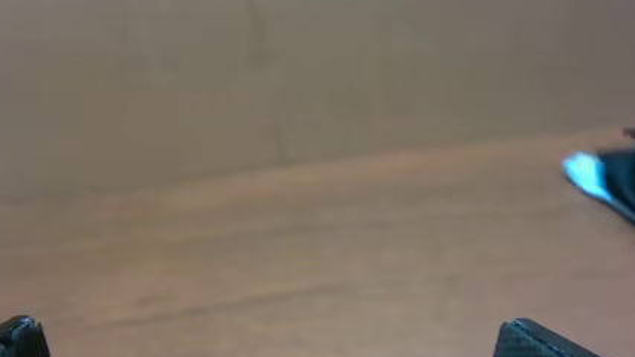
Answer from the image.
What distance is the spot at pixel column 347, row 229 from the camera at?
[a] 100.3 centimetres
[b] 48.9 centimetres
b
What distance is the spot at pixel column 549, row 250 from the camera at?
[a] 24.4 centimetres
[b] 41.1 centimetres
b
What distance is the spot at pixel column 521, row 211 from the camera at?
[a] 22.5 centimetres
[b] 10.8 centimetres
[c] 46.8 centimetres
c
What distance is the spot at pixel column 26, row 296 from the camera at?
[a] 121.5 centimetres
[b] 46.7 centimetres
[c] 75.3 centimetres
b
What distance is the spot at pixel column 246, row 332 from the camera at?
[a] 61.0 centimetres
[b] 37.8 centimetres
b
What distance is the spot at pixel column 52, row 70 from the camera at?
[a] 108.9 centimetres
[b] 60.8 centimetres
b
